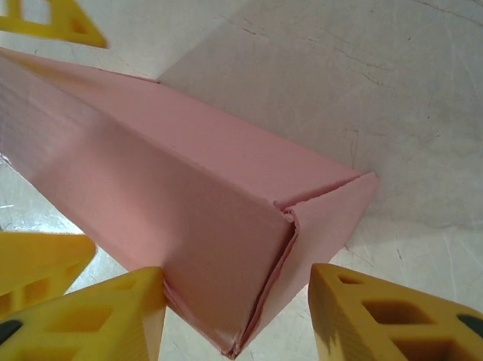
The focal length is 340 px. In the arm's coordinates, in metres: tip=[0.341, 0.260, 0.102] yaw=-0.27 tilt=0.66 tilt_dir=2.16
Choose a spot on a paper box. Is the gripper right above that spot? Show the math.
Paper box: at (179, 186)
Where the gripper would land: (236, 283)
Error right in the picture: about -0.011 m
Error up in the picture: about 0.027 m
Picture right, in the arm's axes = (cos(yaw), sin(yaw)) = (cos(-0.27), sin(-0.27)) = (0.964, -0.267)
Picture up, in the arm's axes = (-sin(yaw), cos(yaw)) = (0.267, 0.964)
Move = error right * picture right + error up * picture up = -0.011 * (0.964, -0.267) + 0.027 * (0.267, 0.964) = (-0.003, 0.029) m
Target = tip + move = (0.341, 0.260) + (-0.003, 0.029) = (0.338, 0.289) m
Distance to move = sqrt((-0.003)^2 + 0.029^2) = 0.029 m
Lined up (within 0.02 m)? 0.029 >= 0.02, so no
